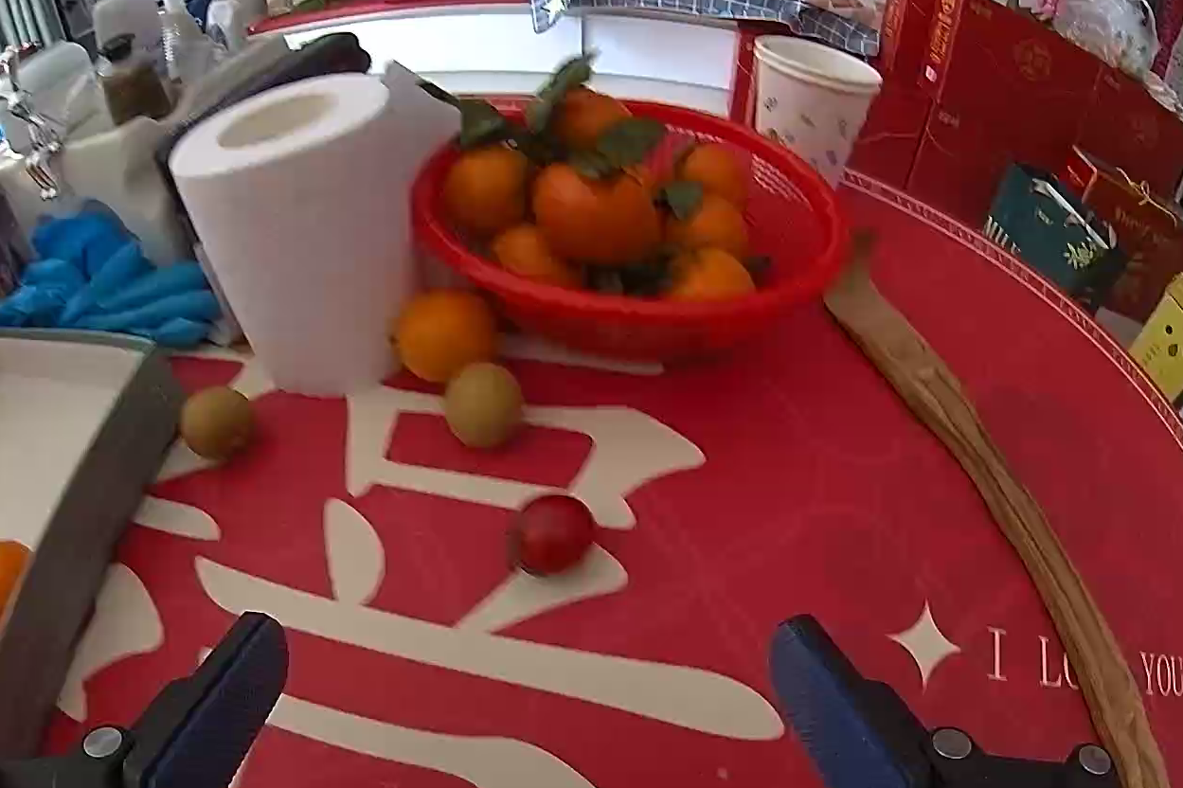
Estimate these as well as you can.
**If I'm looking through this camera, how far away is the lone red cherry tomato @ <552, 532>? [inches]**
6.1 inches

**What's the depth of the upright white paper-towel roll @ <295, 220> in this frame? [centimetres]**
15.4 centimetres

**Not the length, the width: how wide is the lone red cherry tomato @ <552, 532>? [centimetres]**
2.4 centimetres

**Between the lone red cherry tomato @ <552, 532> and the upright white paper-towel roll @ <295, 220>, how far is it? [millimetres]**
118 millimetres

